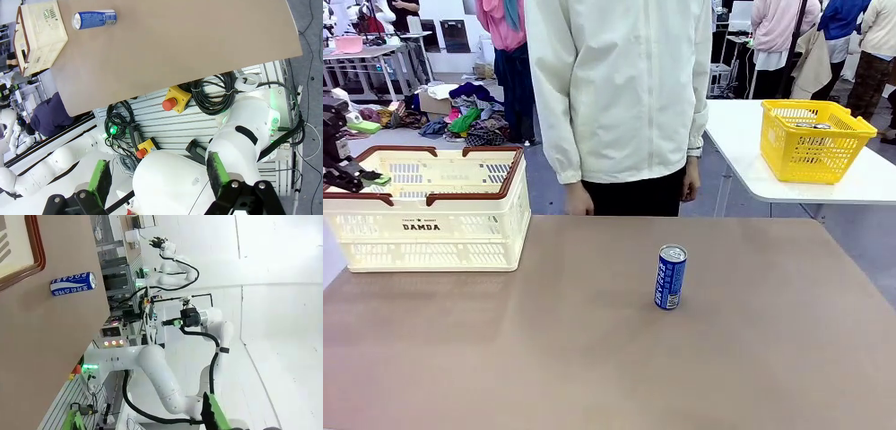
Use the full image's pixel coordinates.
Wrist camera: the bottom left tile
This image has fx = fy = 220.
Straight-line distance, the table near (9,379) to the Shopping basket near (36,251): 12.2 inches.
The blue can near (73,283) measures 2.0 inches across.
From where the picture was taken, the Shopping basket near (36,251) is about 9.4 inches away.
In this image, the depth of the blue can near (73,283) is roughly 23.3 inches.
